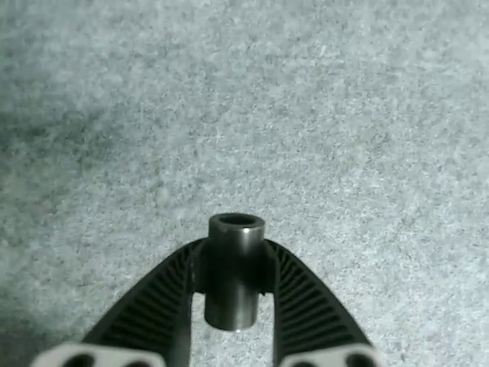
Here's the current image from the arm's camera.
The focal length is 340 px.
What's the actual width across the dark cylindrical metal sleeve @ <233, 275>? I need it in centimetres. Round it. 2 cm
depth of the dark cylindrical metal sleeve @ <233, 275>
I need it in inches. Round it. 5 in
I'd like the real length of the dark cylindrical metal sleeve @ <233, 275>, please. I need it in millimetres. 41 mm
